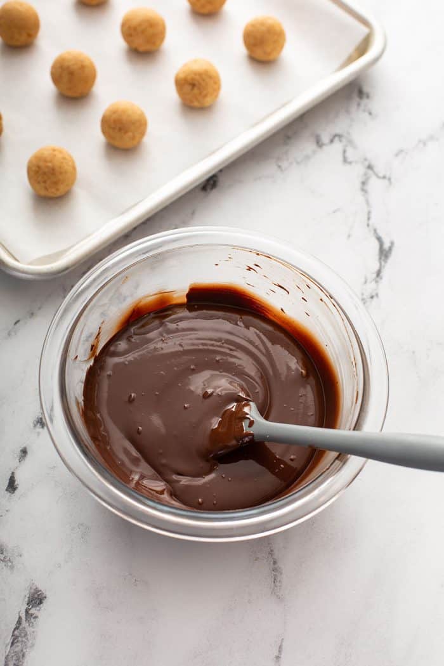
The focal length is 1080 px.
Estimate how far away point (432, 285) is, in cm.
69.4
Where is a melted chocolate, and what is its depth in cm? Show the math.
Pixel: (199, 389)
Endpoints: (85, 421), (335, 375)
Apparent span = √((335 - 85)² + (421 - 375)²) = 254 px
True span ≈ 14.0 cm
Depth = focal length · true span / apparent span = 1080 · 14.0 / 254 = 59.5 cm
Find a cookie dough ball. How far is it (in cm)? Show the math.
Pixel: (51, 171)
Endpoints: (51, 146), (51, 197)
Apparent span = 197 - 146 = 51 px
True span ≈ 3.3 cm
Depth = focal length · true span / apparent span = 1080 · 3.3 / 51 = 69.9 cm
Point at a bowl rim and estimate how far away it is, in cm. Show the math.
Pixel: (191, 517)
Endpoints: (42, 394), (388, 394)
Apparent span = 388 - 42 = 346 px
True span ≈ 18.2 cm
Depth = focal length · true span / apparent span = 1080 · 18.2 / 346 = 56.8 cm
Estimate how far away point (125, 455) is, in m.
0.580
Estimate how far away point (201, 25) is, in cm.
79.6
